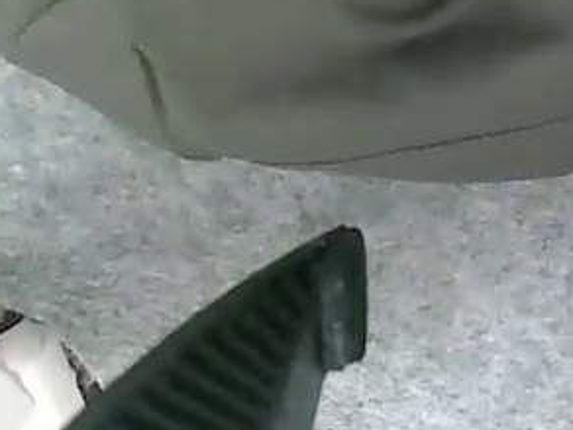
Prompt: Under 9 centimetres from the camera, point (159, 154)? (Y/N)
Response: N.

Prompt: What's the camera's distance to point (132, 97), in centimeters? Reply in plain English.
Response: Looks like 21.8 centimetres.

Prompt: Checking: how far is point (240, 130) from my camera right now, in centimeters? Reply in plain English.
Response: Around 21.6 centimetres.

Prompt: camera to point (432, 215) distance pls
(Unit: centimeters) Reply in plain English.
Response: Maybe 21.9 centimetres.

